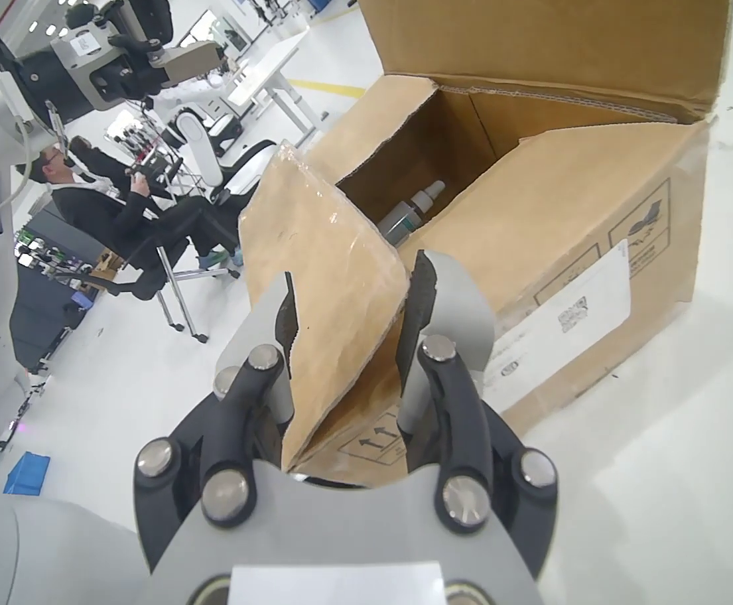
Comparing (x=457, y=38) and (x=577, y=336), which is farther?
(x=457, y=38)

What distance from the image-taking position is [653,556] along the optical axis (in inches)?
6.99

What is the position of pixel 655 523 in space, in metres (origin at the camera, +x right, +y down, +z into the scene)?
(0.169, 0.130, 0.183)

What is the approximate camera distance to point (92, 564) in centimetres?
30.7

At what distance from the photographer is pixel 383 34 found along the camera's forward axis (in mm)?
277

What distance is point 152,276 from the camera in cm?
175.1

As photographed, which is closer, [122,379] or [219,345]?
[219,345]

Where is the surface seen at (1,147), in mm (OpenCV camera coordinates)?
(-279, -117, 202)

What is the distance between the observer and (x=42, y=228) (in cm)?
346.8

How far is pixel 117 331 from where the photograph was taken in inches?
115.68

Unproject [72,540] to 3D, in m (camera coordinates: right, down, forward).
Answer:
(-0.304, 0.249, 0.301)

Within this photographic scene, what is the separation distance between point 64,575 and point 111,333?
3553mm

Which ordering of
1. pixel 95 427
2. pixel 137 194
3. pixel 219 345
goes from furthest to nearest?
pixel 95 427, pixel 219 345, pixel 137 194

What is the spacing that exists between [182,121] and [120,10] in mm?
2103

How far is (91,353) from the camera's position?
119.38 inches

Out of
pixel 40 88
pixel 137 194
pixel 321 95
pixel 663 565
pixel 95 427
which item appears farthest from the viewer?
pixel 321 95

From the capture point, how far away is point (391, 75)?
30.7 centimetres

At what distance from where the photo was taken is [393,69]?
0.996ft

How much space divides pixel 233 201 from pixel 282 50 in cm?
102.7

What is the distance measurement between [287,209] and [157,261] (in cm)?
189.2

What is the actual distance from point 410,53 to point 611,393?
12.23 inches

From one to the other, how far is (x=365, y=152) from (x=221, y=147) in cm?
525.9

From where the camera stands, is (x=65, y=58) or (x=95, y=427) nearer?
(x=65, y=58)
